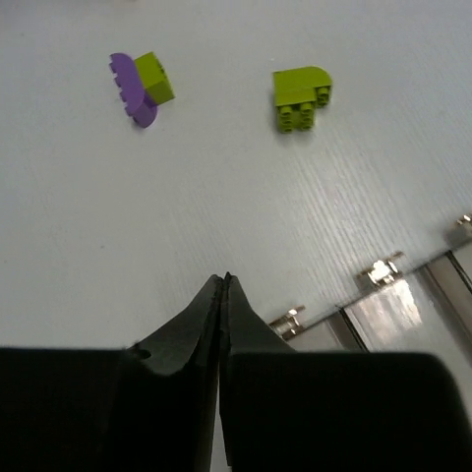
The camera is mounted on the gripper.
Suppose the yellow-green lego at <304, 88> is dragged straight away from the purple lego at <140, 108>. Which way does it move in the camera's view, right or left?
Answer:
right
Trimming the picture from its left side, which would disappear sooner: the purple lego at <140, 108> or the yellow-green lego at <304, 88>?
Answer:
the purple lego
